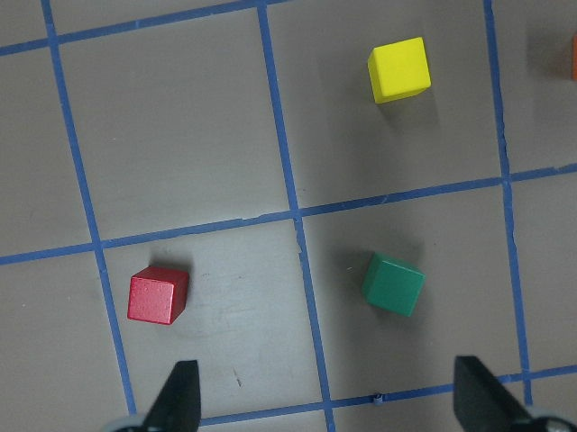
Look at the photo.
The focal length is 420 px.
Estimate the camera's range to the surface at column 324, row 157. Tell me briefly. Answer: About 19 in from the camera.
Estimate the camera's range to the surface at column 560, row 284. Tell me briefly. Answer: About 19 in from the camera.
Estimate the camera's range to the surface at column 183, row 126. Tell me briefly. Answer: About 19 in from the camera.
Estimate the camera's range to the surface at column 182, row 289. Tell me briefly. Answer: About 19 in from the camera.
Estimate the camera's range to the surface at column 287, row 129. Tell me briefly. Answer: About 19 in from the camera.
Estimate the camera's range to the surface at column 235, row 316. Tell me briefly. Answer: About 20 in from the camera.
Where along the depth axis is the surface at column 319, row 76, counting from the camera? Tell me briefly. Answer: Close to 18 in.
